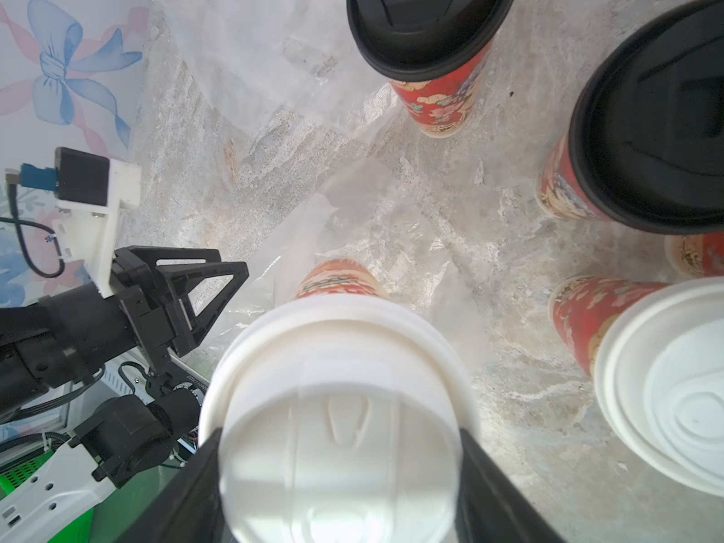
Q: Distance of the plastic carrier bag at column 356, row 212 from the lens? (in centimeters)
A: 36.6 cm
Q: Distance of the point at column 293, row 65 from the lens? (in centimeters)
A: 37.1 cm
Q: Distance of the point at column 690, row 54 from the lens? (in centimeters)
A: 13.0 cm
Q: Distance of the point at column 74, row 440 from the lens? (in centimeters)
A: 32.1 cm
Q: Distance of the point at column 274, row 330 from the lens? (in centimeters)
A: 8.3 cm
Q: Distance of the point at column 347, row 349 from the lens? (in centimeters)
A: 7.8 cm
